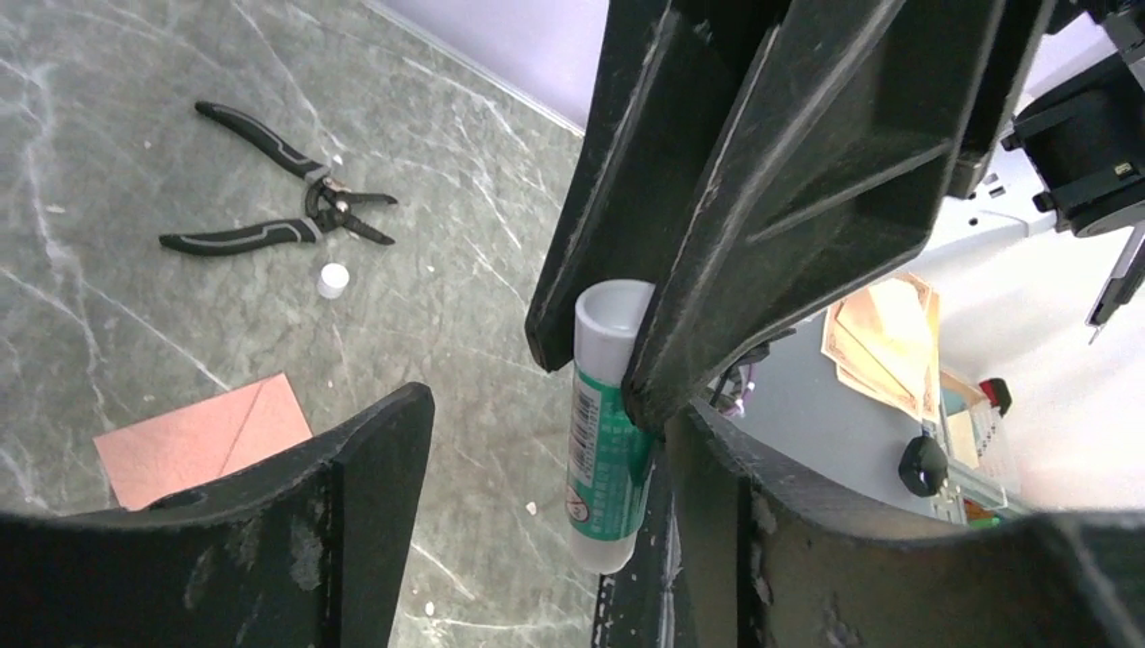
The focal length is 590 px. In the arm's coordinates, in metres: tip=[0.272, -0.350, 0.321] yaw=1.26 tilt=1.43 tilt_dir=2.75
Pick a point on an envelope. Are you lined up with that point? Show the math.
Envelope: at (188, 446)
Where the gripper would land if it went straight down: (547, 395)
Offset right in the image ≈ -0.096 m
Offset up in the image ≈ 0.055 m, ignoring height (the point only appears below the landing spot because of the viewpoint)
Image right, in the arm's axes = (cos(yaw), sin(yaw)) = (cos(1.26), sin(1.26)) = (0.306, 0.952)
Image up, in the arm's axes = (-sin(yaw), cos(yaw)) = (-0.952, 0.306)
Move = offset right * image right + offset up * image up = -0.096 * (0.306, 0.952) + 0.055 * (-0.952, 0.306) = (-0.082, -0.075) m
New position = tip + move = (0.272, -0.350) + (-0.082, -0.075) = (0.190, -0.425) m
Length of the move = sqrt((-0.082)^2 + (-0.075)^2) = 0.111 m
Lined up (within 0.02 m)? 0.111 >= 0.02, so no
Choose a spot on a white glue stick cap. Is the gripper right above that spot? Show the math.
White glue stick cap: at (335, 276)
Where the gripper would land if it went straight down: (547, 395)
Offset right in the image ≈ -0.039 m
Offset up in the image ≈ 0.191 m
Image right, in the arm's axes = (cos(yaw), sin(yaw)) = (cos(1.26), sin(1.26)) = (0.306, 0.952)
Image up, in the arm's axes = (-sin(yaw), cos(yaw)) = (-0.952, 0.306)
Move = offset right * image right + offset up * image up = -0.039 * (0.306, 0.952) + 0.191 * (-0.952, 0.306) = (-0.194, 0.021) m
New position = tip + move = (0.272, -0.350) + (-0.194, 0.021) = (0.078, -0.329) m
Length of the move = sqrt((-0.194)^2 + 0.021^2) = 0.195 m
Lined up (within 0.02 m)? 0.195 >= 0.02, so no
